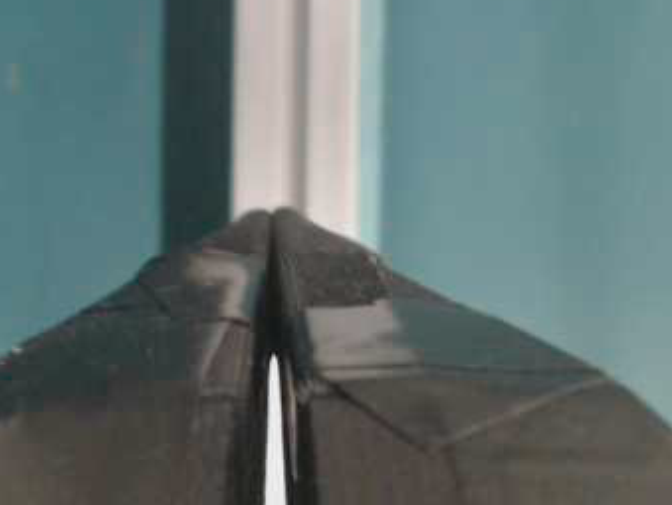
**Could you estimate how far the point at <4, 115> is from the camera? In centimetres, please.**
~34.8 cm

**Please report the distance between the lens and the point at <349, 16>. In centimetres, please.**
~29.4 cm

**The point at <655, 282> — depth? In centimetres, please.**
~36.2 cm

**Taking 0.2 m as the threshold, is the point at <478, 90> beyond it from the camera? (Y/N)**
Y

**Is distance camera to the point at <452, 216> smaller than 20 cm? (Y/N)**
N

